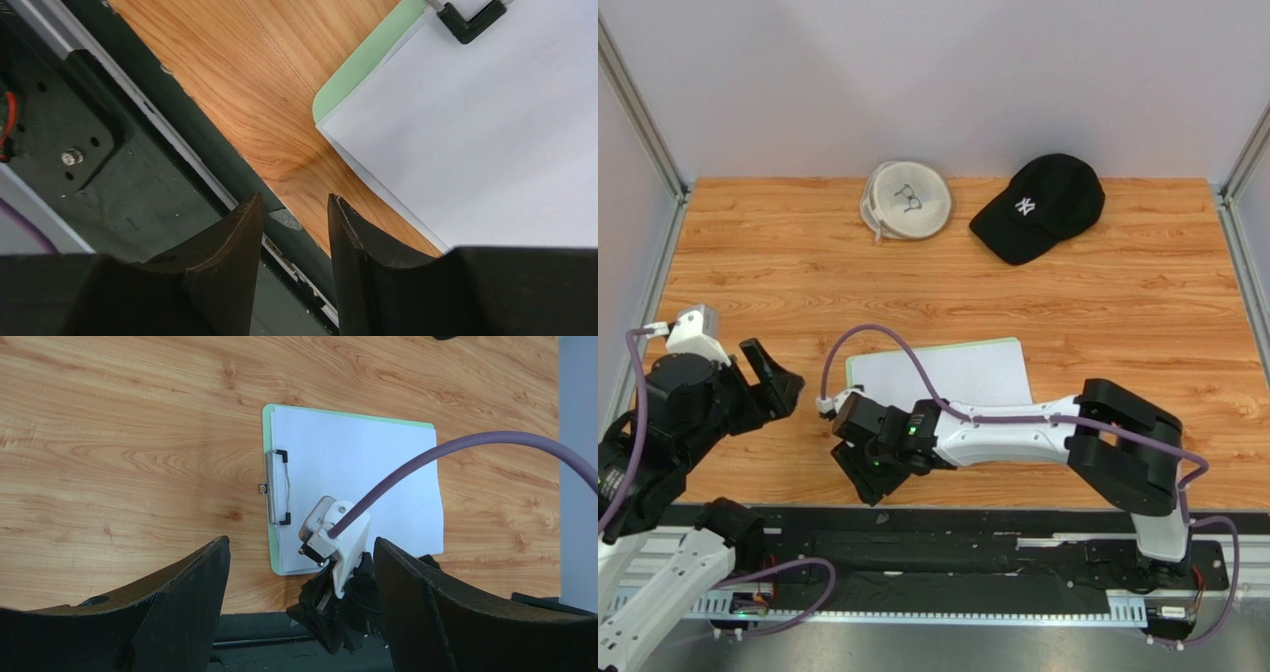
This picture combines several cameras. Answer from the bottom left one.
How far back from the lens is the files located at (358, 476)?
446 mm
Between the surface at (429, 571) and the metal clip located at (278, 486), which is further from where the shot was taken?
the metal clip located at (278, 486)
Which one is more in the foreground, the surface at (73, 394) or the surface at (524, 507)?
the surface at (73, 394)
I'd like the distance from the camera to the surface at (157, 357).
334 mm
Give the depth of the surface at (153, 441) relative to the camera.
328 mm
